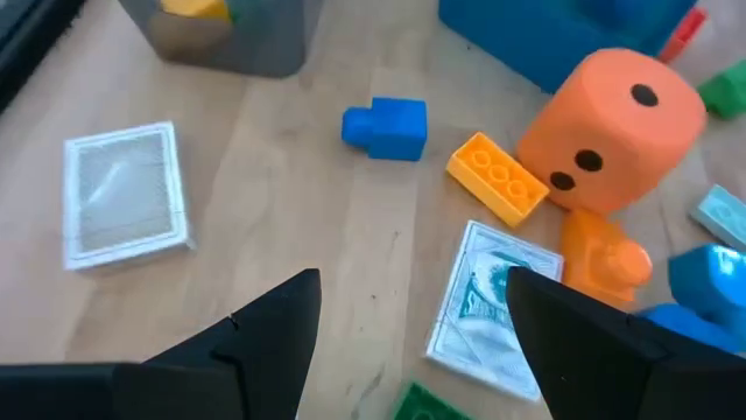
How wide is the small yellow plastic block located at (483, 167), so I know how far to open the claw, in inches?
Approximately 1.4 in.
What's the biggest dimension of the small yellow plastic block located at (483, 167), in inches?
Somewhere around 2.5 in.
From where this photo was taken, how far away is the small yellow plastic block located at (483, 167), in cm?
26.2 cm or so.
